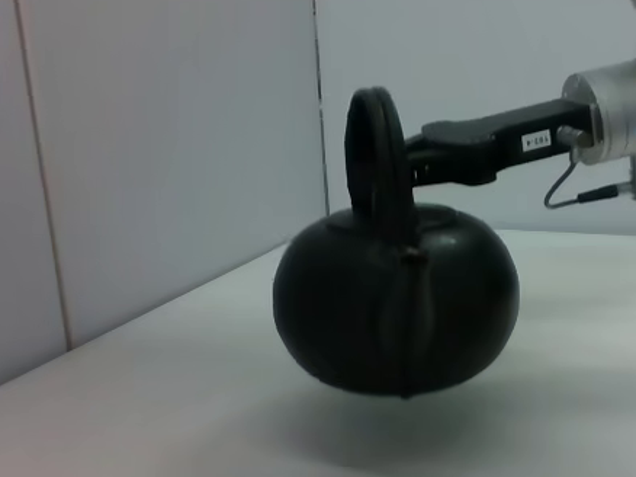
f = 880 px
(1) Which is farther away in this picture, pixel (208, 147) or the pot at pixel (395, 301)?
Solution: pixel (208, 147)
(2) Depth to pixel (369, 367), please. I need it in cm. A rough figure will do.
Solution: 41 cm
(3) How much distance separates the camera from pixel (263, 117) (cm)? A rough figure will do.
Solution: 86 cm
(4) Along the viewing direction, how far away is pixel (89, 252) (cm)? A rough figure will do.
Solution: 67 cm
(5) From where the camera is, is pixel (270, 374) the more distant one compared to pixel (116, 137)? Reply YES or NO.
Solution: NO
(6) Quick sanity check: pixel (623, 322) more than 200 cm out from the camera? Reply YES or NO.
Solution: NO
